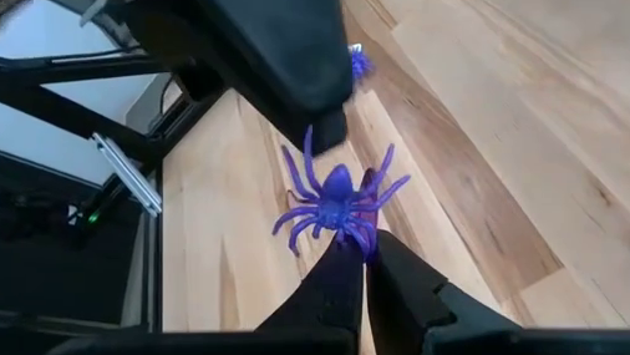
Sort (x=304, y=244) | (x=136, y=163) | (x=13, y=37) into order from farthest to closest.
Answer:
(x=13, y=37) > (x=136, y=163) > (x=304, y=244)

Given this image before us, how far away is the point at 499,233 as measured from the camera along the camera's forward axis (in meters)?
0.26

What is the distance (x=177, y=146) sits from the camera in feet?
2.20

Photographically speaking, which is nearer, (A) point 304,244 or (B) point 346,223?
(B) point 346,223

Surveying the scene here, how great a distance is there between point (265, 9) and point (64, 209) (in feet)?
2.71

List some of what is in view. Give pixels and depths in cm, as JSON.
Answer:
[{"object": "purple spider", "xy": [335, 207], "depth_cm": 10.6}]

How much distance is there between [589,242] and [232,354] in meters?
0.25

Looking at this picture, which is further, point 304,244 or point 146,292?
point 146,292

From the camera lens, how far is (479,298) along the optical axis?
9.85 inches

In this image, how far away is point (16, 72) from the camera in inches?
20.94

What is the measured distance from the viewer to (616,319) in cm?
20.0

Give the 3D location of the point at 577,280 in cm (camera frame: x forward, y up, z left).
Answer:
(21.8, -5.8, -14.6)

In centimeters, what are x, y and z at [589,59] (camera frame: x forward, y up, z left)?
(25.9, 7.9, -18.3)

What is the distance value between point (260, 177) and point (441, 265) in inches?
9.90

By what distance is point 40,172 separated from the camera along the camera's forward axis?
7.904 feet

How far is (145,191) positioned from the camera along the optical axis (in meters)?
0.62

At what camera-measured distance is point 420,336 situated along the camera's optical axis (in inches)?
2.40

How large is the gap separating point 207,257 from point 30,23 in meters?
2.83
